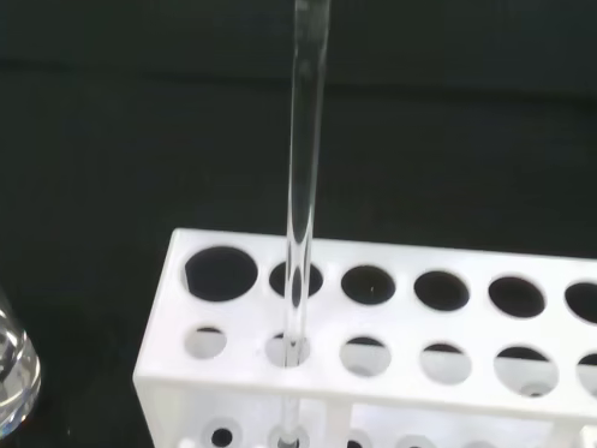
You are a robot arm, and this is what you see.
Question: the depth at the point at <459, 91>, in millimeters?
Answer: 501 mm

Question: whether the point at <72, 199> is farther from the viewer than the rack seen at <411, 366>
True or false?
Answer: True

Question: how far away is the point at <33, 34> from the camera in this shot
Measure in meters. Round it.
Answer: 0.54 m

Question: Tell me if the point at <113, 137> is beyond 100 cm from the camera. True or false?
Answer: False

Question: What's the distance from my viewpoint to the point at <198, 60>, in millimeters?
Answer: 522 mm

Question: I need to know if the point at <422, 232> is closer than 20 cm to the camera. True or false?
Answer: False

